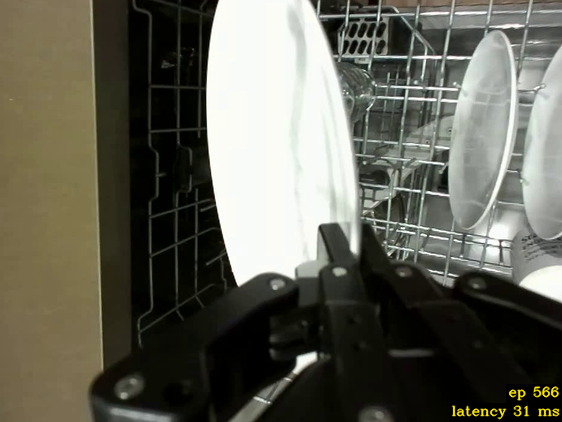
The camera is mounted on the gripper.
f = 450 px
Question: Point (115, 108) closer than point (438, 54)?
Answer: yep

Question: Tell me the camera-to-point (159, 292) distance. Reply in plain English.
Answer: Close to 64.2 centimeters.

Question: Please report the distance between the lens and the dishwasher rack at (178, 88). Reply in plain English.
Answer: 60.6 centimeters from the camera.

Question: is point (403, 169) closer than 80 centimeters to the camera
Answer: yep

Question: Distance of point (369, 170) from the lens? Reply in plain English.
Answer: Somewhere near 63.1 centimeters.

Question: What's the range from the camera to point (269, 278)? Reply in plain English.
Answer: It's about 12.2 centimeters away.

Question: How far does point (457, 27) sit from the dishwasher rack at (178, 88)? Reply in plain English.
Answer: approx 36.6 centimeters

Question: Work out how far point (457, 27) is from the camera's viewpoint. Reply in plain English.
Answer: 55.6 centimeters from the camera.

